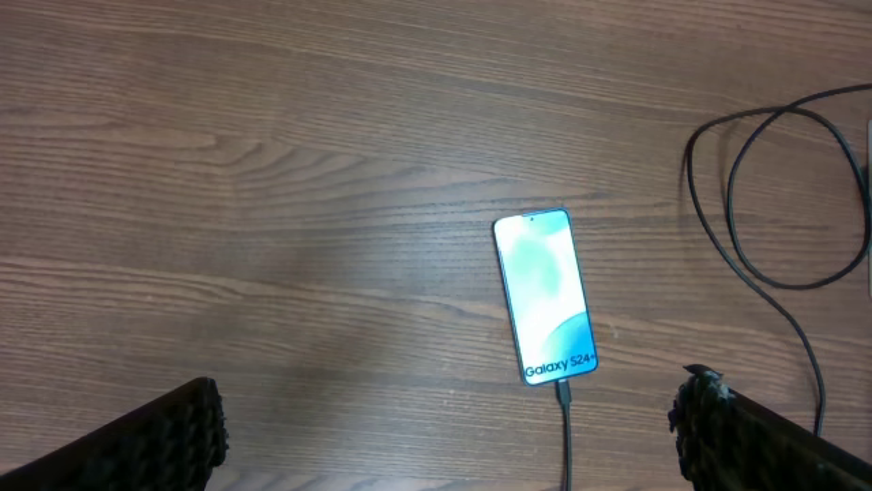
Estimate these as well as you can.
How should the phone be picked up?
Gently by its long edges, without pulling the cable.
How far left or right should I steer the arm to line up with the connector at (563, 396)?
right: 11.9 centimeters
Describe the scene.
A phone with a lit screen lies on a brown wooden surface with a cable plugged into its bottom end. A loose black cable is looped on the right, and two dark gripper fingers reach in from the lower corners.
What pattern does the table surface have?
It has a brown wood grain pattern with streaks running mostly across it.
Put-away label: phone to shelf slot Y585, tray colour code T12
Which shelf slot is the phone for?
Slot Y585.
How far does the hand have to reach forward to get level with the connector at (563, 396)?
24.2 centimeters
